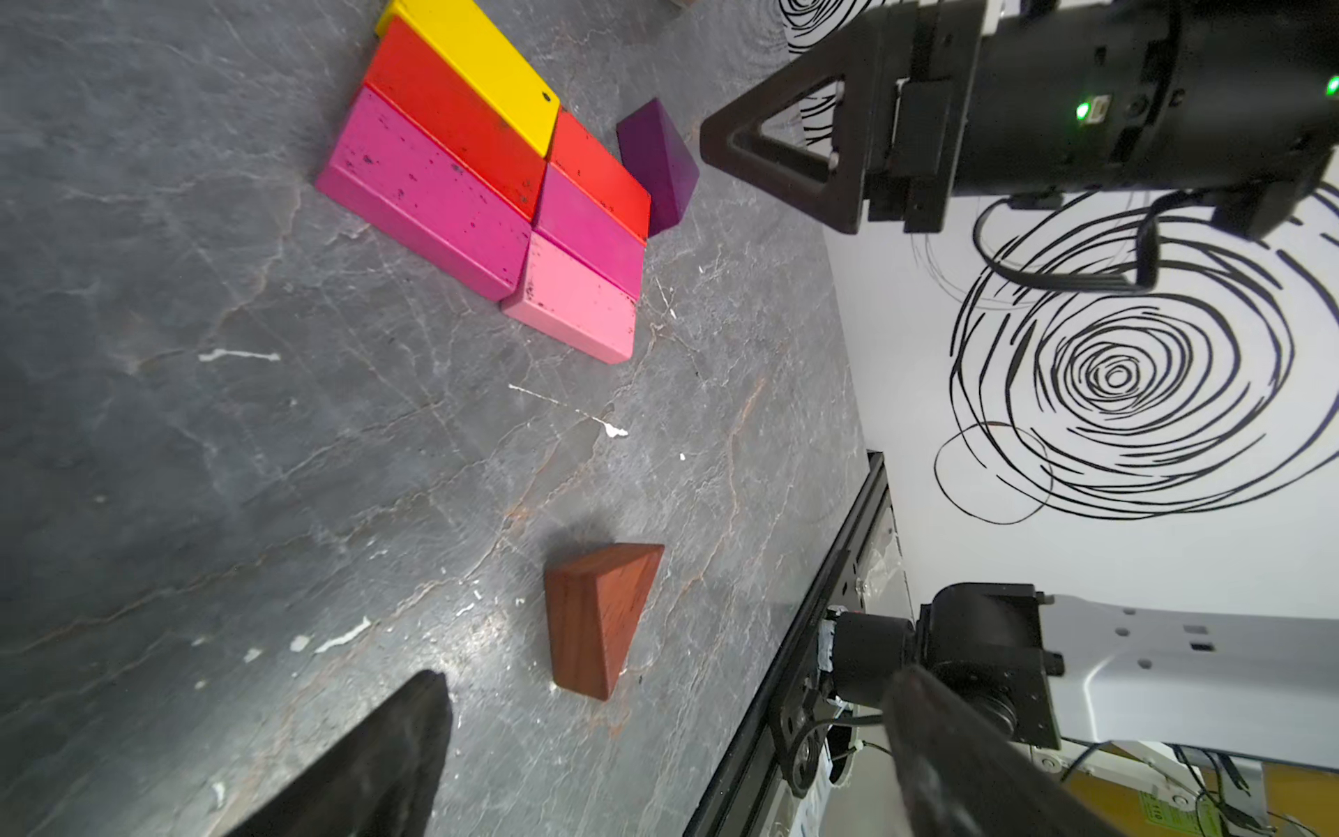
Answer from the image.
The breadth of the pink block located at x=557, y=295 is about 3.1 centimetres.
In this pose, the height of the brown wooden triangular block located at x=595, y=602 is 2.9 centimetres.
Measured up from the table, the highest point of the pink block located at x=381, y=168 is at 1.5 centimetres.
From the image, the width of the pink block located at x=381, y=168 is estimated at 3.2 centimetres.
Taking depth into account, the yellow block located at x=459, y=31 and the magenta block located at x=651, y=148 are 9.8 centimetres apart.
